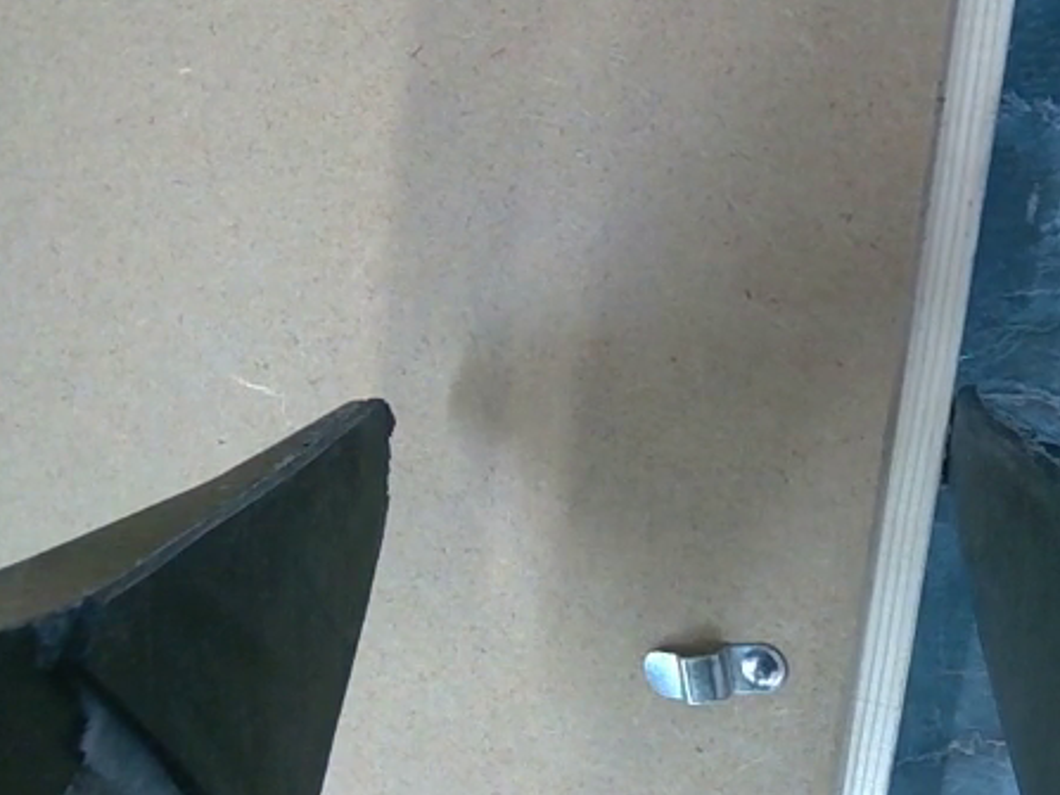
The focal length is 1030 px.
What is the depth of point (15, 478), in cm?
20.6
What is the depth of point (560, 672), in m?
0.178
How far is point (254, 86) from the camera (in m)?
0.178
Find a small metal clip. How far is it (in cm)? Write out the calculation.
Location: (741, 670)
Edges: (649, 680), (786, 668)
Apparent size = √((786 - 649)² + (680 - 668)²) = 138 px
True size ≈ 2.3 cm
Depth = focal length × true size / apparent size = 1030 × 2.3 / 138 = 17.2 cm
